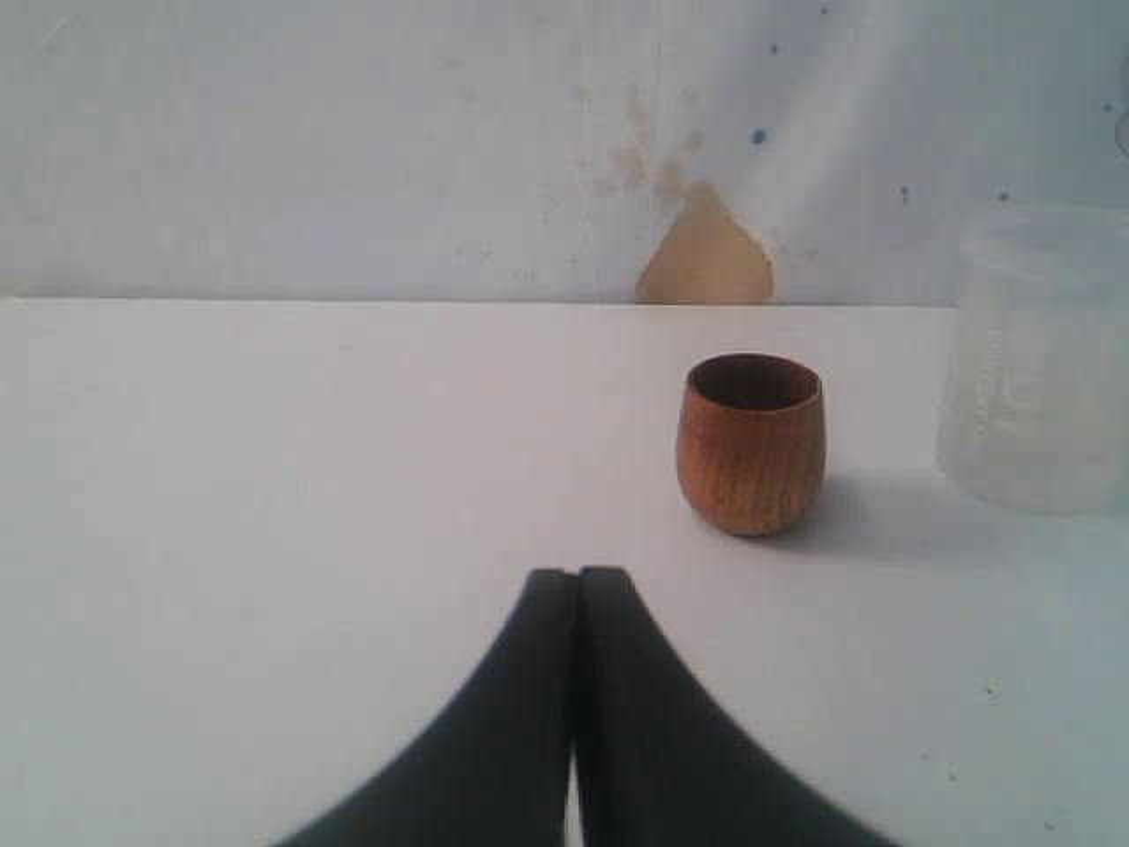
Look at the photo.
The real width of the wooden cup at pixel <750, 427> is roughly 7 centimetres.
